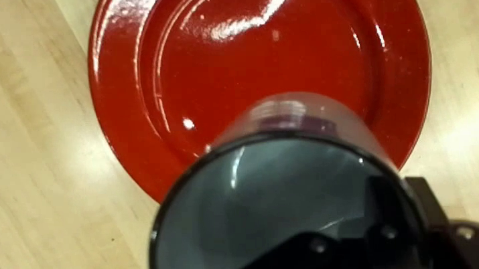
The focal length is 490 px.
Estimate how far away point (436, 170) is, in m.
0.42
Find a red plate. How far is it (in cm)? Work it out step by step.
Pixel: (258, 6)
Edge pixels: (89, 70), (423, 22)
Apparent span = √((423 - 89)² + (70 - 22)²) = 337 px
Physical span ≈ 25.1 cm
Distance from the camera = focal length · physical span / apparent span = 490 · 25.1 / 337 = 36.5 cm
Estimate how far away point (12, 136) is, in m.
0.41
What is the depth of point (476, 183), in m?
0.42
